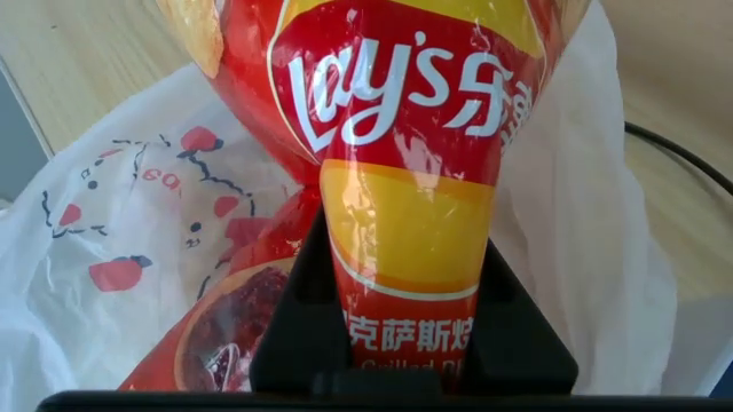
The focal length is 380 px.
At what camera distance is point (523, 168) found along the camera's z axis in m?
0.223

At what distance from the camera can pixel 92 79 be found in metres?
0.320

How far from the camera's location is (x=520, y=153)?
223 millimetres

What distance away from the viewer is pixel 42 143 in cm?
28.7

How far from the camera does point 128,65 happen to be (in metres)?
0.329

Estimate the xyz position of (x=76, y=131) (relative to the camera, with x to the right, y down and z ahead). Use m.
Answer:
(-0.227, -0.058, 0.293)

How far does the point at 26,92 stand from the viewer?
313mm

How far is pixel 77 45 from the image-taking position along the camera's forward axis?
1.119 ft

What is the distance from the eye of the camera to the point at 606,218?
17.8 centimetres

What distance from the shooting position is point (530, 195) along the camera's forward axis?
0.718 feet
